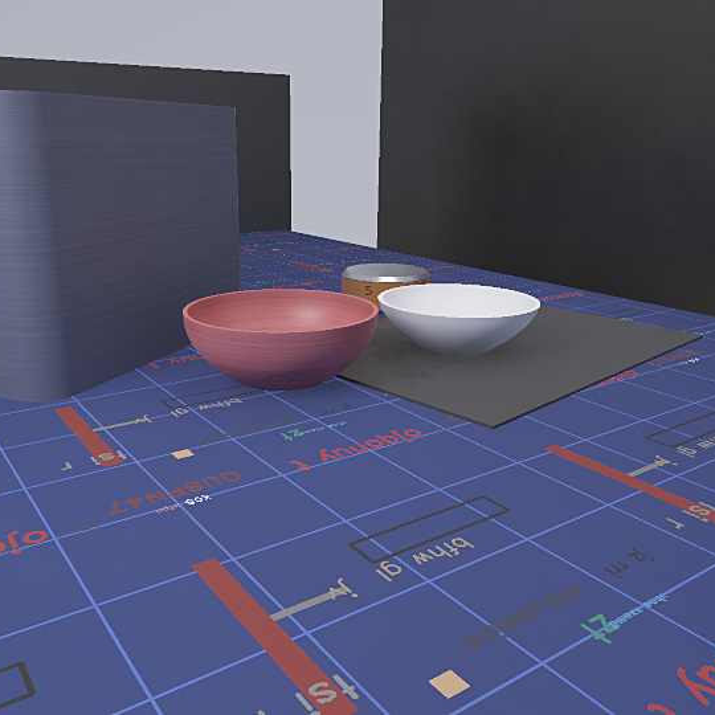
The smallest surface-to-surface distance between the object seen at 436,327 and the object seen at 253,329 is 0.022 metres.
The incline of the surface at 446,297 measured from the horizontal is 57 deg.
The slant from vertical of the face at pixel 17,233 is 0 deg.
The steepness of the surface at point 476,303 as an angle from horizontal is 52 deg.
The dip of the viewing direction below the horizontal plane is 17 deg.
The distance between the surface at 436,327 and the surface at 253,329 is 0.134 metres.
